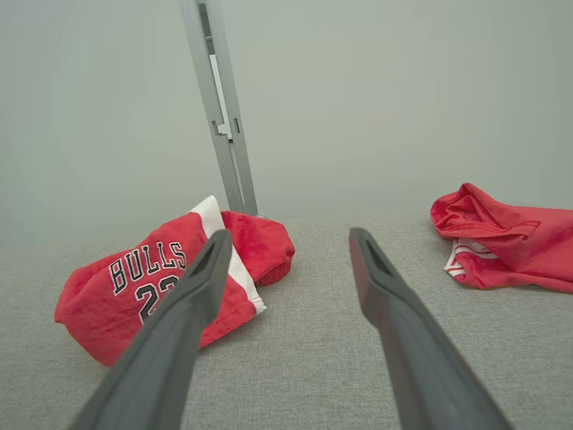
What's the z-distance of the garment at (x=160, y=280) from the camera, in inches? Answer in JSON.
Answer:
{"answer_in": 9.4}
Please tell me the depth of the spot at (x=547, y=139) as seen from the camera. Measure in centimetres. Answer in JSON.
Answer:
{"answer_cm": 69.1}
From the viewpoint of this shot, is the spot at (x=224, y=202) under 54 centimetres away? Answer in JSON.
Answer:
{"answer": false}
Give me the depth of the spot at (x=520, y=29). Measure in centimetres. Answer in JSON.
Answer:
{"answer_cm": 59.7}
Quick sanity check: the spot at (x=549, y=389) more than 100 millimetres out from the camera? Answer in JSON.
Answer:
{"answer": true}
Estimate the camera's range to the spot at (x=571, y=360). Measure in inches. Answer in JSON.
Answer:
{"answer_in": 8.6}
